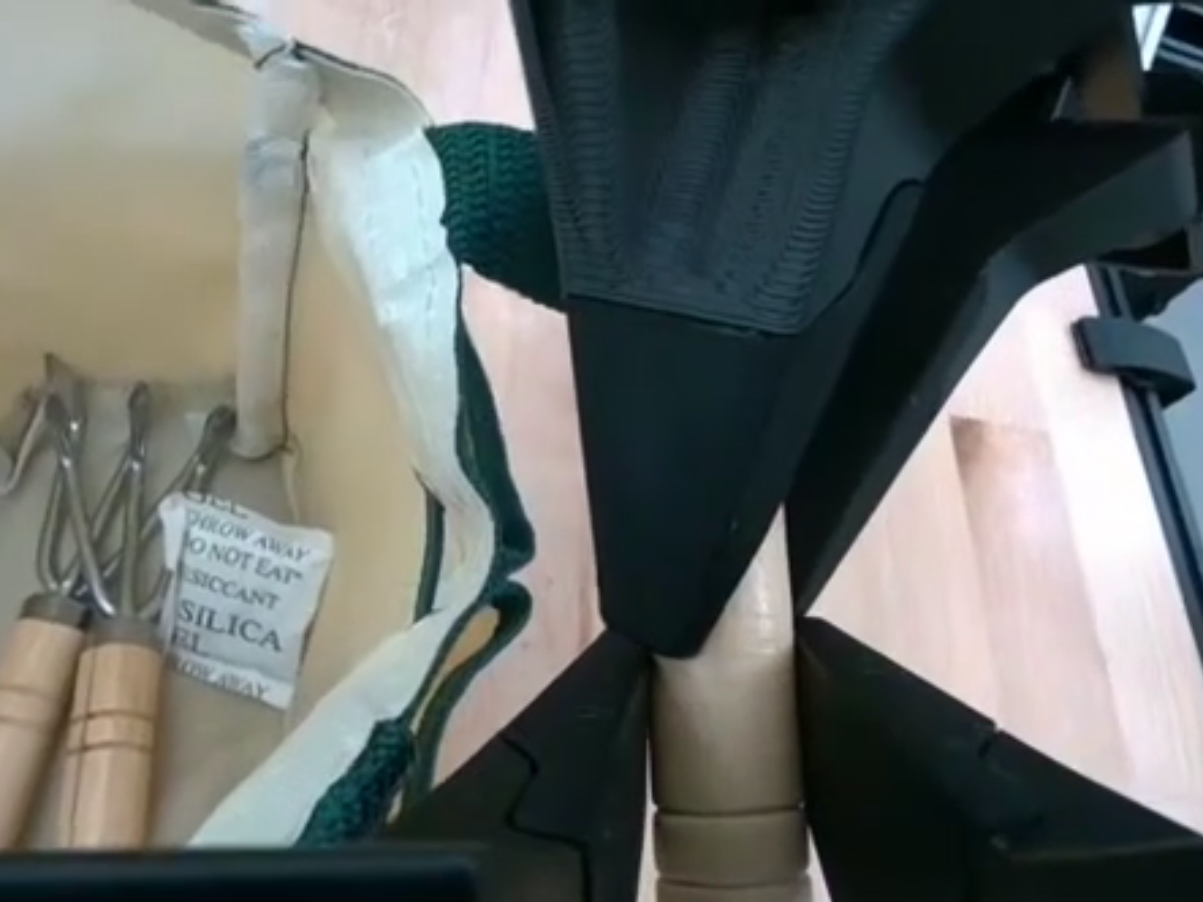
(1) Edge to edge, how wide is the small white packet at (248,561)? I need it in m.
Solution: 0.036
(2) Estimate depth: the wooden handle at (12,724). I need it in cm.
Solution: 20.0
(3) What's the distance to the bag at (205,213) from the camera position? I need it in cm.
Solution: 18.1
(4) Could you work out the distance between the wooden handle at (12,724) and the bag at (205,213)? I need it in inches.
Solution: 4.9
